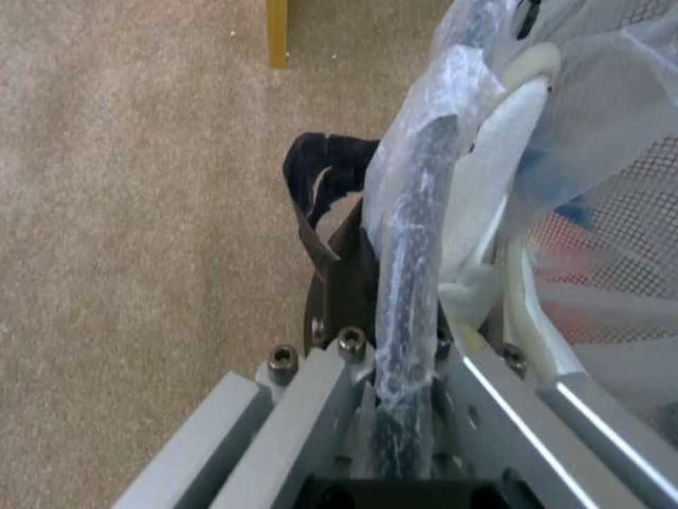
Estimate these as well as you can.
Which is nearer to us in this shot, the point at (369,363) or the point at (36,335)? Tell me briefly.
Looks like the point at (369,363).
Looking at this photo, would you say the point at (584,401) is nearer to the camera than the point at (269,288)?
yes
What's the distance to the point at (18,230) from the camera position? Report lengths in metres. Tell me briefly.
0.401 m from the camera.
Distance of the point at (269,288) relative to the point at (515,387)? Report lengths in metres. Tell me briefly.
Approximately 0.355 m.
Distance of the point at (515,387) from the lens? Report lengths in metres. Tell me briefly.
0.082 m or so.
